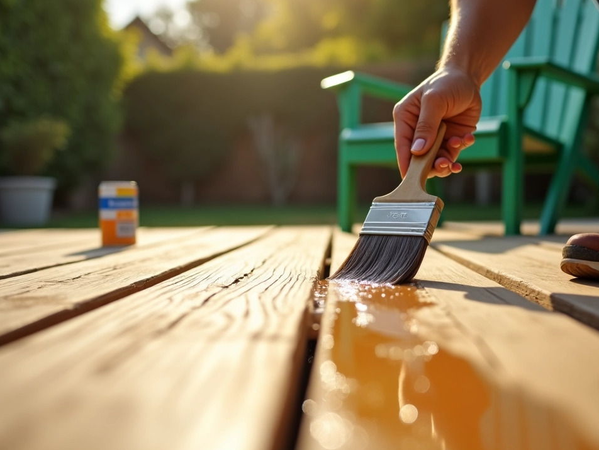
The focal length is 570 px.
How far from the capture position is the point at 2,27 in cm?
504

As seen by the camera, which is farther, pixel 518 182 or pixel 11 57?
pixel 11 57

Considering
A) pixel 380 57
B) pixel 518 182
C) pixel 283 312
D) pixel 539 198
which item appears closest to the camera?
pixel 283 312

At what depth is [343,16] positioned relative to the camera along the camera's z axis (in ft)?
48.6

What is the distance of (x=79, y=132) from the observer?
6368mm

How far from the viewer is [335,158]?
29.3 ft

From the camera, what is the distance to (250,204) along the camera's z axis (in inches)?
352

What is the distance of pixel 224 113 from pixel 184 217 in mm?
4373

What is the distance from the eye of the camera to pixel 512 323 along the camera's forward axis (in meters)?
0.61

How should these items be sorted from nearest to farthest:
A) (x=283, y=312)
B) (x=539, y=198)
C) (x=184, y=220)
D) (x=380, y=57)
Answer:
(x=283, y=312) → (x=184, y=220) → (x=539, y=198) → (x=380, y=57)

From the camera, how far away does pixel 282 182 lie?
9030mm

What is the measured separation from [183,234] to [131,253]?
2.94ft

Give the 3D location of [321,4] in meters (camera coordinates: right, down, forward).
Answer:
(0.59, -6.05, 15.56)

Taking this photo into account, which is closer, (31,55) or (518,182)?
(518,182)

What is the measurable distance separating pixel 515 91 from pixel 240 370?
2.31 m

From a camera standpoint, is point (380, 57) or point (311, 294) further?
point (380, 57)

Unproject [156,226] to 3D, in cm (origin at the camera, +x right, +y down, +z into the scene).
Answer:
(-91, 1, 360)

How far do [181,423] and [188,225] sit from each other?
3.43 m

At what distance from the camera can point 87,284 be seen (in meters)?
0.86

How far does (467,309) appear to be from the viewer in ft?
2.26

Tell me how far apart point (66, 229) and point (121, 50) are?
407 cm

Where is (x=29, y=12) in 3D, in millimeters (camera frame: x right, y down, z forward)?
(-2587, -2037, 5385)

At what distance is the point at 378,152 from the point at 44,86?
437 cm
